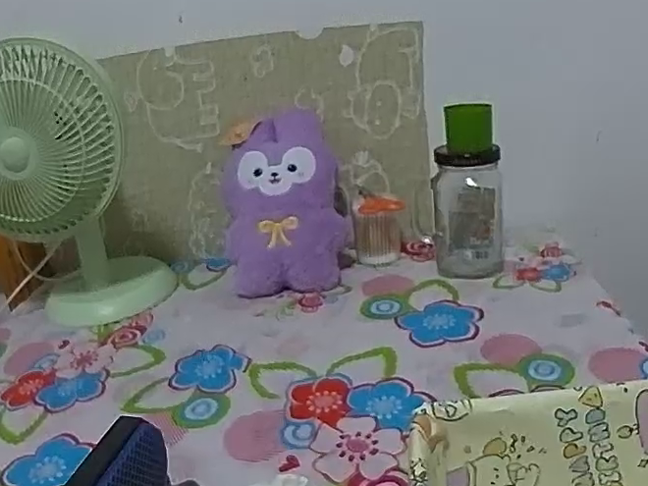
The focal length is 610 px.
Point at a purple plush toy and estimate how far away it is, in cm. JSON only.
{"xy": [286, 236], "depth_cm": 64.6}
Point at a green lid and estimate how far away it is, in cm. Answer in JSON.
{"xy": [466, 120], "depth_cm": 62.1}
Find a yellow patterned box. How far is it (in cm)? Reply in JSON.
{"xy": [565, 453], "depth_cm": 29.4}
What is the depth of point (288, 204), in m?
0.654
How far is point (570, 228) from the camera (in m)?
0.817
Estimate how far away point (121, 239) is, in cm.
76.9
